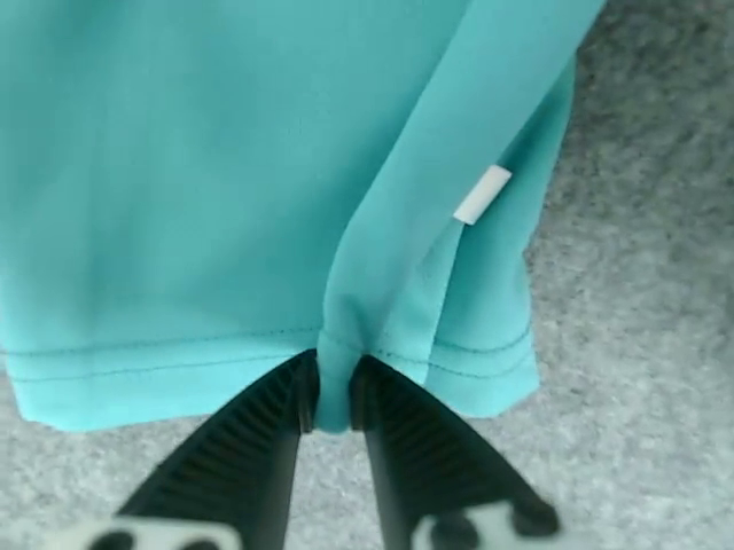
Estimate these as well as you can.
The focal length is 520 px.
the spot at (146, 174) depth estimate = 11.9 cm
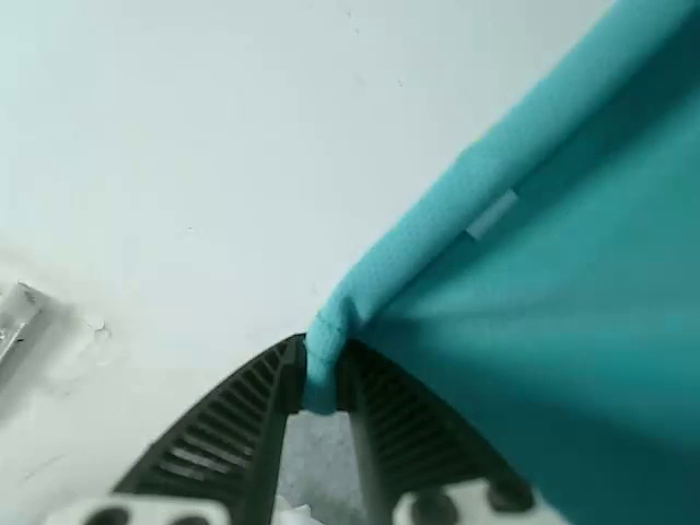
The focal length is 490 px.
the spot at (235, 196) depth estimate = 43.5 cm
